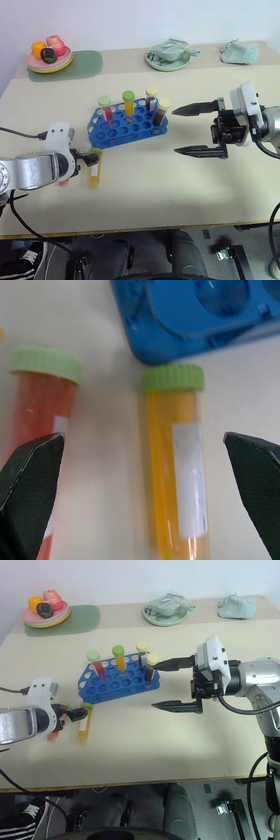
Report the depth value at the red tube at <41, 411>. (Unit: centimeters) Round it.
10
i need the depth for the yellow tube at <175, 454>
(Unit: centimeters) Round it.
12
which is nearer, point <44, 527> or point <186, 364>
point <44, 527>
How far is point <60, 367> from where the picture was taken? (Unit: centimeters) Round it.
10
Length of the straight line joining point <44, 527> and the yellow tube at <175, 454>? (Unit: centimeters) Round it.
7
